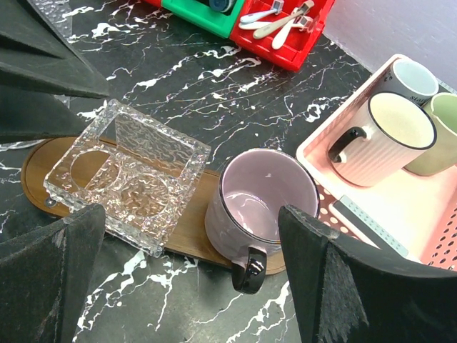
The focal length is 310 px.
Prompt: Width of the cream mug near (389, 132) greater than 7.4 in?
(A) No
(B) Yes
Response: A

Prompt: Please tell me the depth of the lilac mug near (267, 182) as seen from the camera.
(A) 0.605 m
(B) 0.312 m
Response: B

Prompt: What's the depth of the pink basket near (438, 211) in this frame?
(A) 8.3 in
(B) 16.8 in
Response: B

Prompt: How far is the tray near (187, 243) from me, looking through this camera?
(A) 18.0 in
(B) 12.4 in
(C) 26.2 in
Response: B

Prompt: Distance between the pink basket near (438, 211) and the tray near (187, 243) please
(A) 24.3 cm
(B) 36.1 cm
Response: B

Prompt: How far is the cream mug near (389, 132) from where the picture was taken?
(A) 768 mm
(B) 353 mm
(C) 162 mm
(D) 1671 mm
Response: B

